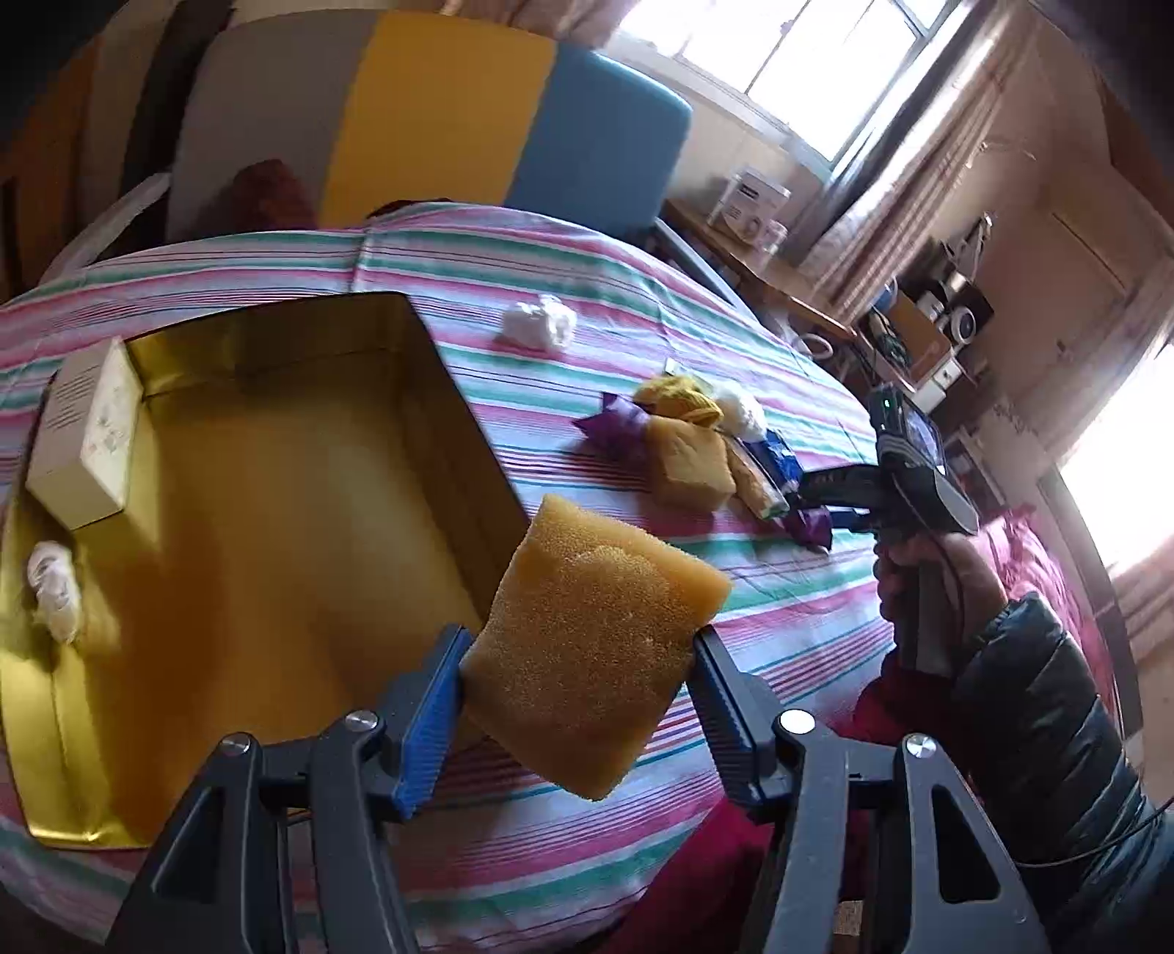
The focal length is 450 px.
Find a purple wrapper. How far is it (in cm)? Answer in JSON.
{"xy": [617, 428], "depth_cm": 31.9}
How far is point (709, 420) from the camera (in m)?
0.336
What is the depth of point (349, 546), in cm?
21.2
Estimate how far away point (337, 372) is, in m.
0.270
